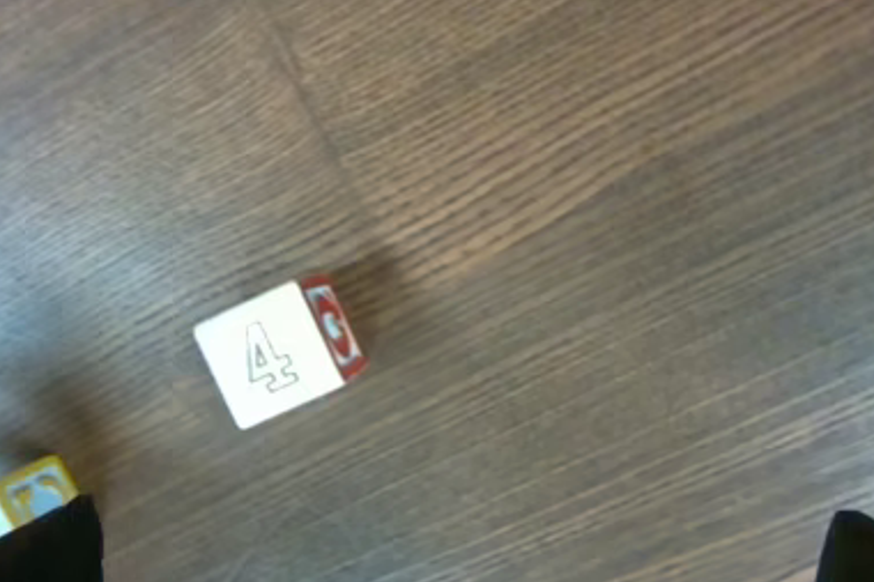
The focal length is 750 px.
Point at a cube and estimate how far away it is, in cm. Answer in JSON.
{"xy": [279, 346], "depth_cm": 18.7}
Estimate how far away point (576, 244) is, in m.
0.209
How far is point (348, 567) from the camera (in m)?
0.220
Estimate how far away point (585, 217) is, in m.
0.208
